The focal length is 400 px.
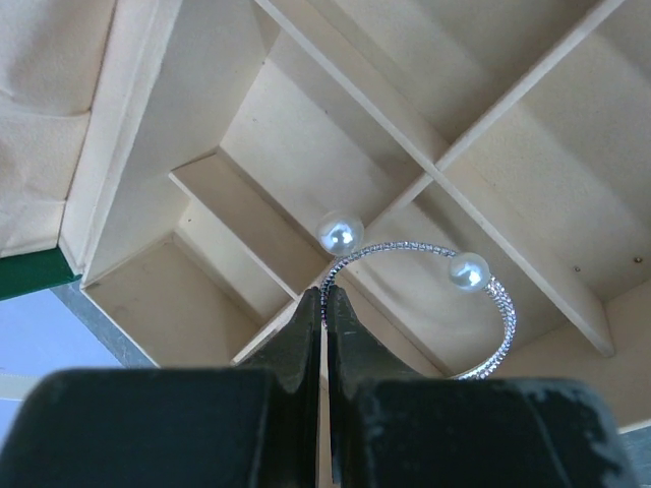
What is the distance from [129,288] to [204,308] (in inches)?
1.57

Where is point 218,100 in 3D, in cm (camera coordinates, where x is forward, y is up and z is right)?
(15.8, 5.8, -4.5)

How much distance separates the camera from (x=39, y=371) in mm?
361

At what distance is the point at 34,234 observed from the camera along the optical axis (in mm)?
177

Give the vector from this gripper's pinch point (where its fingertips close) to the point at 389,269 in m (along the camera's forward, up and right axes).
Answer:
(0.030, 0.008, 0.027)

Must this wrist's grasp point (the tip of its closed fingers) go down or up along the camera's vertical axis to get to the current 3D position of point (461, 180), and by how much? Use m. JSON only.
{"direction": "up", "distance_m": 0.039}

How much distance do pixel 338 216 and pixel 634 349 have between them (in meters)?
0.10

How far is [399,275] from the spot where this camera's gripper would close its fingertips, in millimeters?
43

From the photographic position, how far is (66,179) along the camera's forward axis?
0.533ft

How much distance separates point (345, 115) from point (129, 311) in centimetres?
14.0

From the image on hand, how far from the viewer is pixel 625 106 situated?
0.12 meters

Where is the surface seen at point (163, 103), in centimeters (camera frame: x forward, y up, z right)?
(13.2, 4.8, -5.6)

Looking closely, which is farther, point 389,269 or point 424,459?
point 389,269

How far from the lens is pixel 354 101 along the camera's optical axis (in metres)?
0.15

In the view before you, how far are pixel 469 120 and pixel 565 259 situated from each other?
0.06 metres

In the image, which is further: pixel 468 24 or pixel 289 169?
pixel 289 169

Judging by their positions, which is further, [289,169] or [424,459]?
[289,169]

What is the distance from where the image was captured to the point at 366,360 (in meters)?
0.08

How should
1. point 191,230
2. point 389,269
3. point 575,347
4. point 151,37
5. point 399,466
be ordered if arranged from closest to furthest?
point 399,466
point 151,37
point 575,347
point 389,269
point 191,230

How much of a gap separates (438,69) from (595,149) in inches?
2.25

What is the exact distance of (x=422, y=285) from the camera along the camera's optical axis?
175 mm

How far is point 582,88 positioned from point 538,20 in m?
0.03

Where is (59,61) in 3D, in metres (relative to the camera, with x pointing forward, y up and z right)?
(0.116, 0.054, -0.080)

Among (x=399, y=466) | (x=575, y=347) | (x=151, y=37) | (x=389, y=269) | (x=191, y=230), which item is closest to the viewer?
(x=399, y=466)

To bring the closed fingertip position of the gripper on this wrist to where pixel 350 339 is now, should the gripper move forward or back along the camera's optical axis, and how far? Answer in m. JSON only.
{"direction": "back", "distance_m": 0.056}

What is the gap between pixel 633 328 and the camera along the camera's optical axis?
0.12 meters

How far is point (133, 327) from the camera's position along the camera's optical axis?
0.19m
